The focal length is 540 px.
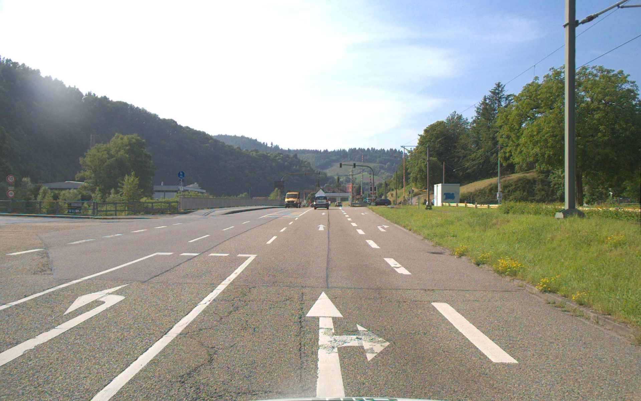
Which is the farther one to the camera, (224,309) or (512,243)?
(512,243)

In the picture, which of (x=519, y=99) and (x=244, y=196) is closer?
(x=519, y=99)

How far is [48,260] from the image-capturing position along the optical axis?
1123 cm

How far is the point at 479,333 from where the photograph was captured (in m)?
5.99

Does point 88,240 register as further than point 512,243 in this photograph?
Yes

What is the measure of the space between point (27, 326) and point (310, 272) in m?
5.56

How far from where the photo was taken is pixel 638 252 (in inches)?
382

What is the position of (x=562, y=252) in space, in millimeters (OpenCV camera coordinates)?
(4903, 1095, 11155)

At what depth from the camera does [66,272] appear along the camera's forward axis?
949 centimetres

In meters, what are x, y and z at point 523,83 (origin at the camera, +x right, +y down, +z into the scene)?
(18.16, -9.94, 49.59)

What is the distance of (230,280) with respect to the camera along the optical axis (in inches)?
363

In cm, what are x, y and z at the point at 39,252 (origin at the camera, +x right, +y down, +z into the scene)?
(-670, 123, 1265)

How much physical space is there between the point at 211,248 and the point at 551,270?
8493mm

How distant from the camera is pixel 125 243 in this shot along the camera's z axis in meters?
15.2

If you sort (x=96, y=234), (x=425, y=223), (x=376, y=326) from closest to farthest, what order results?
1. (x=376, y=326)
2. (x=96, y=234)
3. (x=425, y=223)

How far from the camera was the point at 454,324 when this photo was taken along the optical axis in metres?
6.37

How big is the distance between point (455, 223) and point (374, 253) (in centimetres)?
801

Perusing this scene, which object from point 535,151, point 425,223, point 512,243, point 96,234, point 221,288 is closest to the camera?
point 221,288

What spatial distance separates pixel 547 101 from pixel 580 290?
145 feet

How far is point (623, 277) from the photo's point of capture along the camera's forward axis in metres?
8.36

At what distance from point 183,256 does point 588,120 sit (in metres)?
40.3

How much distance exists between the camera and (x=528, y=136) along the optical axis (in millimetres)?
44613

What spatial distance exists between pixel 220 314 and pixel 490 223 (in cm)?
1492
